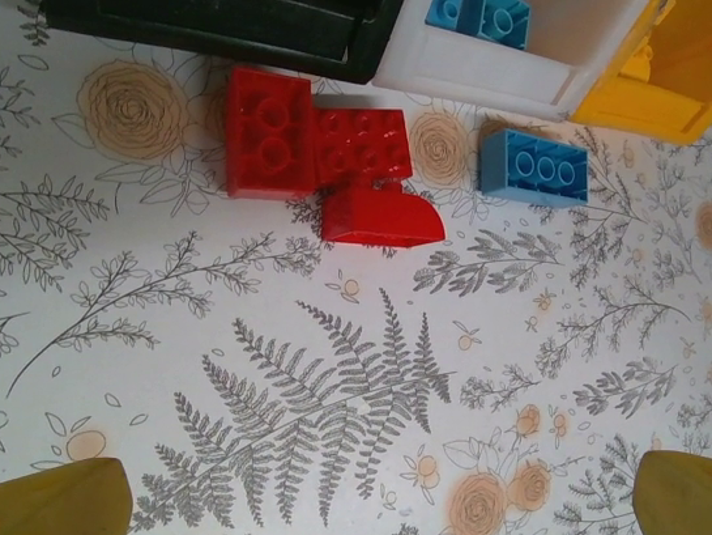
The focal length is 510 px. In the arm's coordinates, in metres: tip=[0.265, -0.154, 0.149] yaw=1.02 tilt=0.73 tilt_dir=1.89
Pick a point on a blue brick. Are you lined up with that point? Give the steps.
Blue brick: at (528, 169)
Spot straight below the gripper: (218, 399)
Error right in the picture ≈ 0.157 m
Error up in the picture ≈ 0.113 m
Picture right, in the arm's axes = (cos(yaw), sin(yaw)) = (cos(1.02), sin(1.02)) = (0.523, 0.852)
Picture up, in the arm's axes = (-sin(yaw), cos(yaw)) = (-0.852, 0.523)
Move = error right × picture right + error up × picture up = 0.157 × (0.523, 0.852) + 0.113 × (-0.852, 0.523) = (-0.014, 0.193) m
Target = tip + move = (0.265, -0.154) + (-0.014, 0.193) = (0.251, 0.039) m
Distance to move = √((-0.014)² + 0.193²) = 0.194 m
Lined up (within 0.02 m)? 0.194 ≥ 0.02, so no
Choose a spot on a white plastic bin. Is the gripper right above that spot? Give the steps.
White plastic bin: at (583, 16)
Spot straight below the gripper: (218, 399)
Error right in the picture ≈ 0.166 m
Error up in the picture ≈ 0.184 m
Picture right, in the arm's axes = (cos(yaw), sin(yaw)) = (cos(1.02), sin(1.02)) = (0.523, 0.852)
Picture up, in the arm's axes = (-sin(yaw), cos(yaw)) = (-0.852, 0.523)
Move = error right × picture right + error up × picture up = 0.166 × (0.523, 0.852) + 0.184 × (-0.852, 0.523) = (-0.070, 0.238) m
Target = tip + move = (0.265, -0.154) + (-0.070, 0.238) = (0.195, 0.084) m
Distance to move = √((-0.070)² + 0.238²) = 0.248 m
Lined up (within 0.02 m)? 0.248 ≥ 0.02, so no
